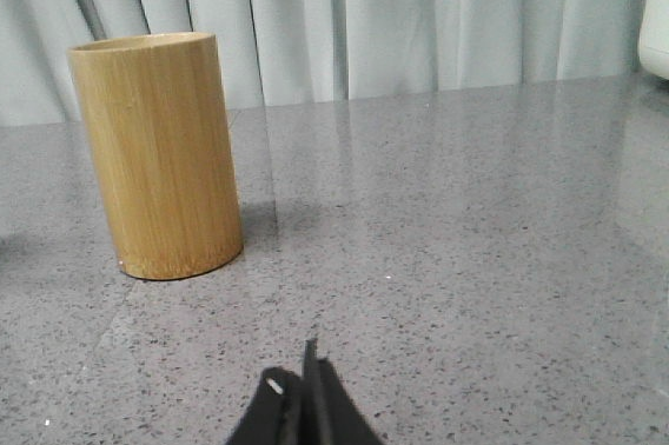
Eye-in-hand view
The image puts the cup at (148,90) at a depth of 29.7 centimeters.
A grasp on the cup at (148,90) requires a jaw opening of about 7.7 centimeters.
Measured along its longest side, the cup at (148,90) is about 14.9 centimeters.
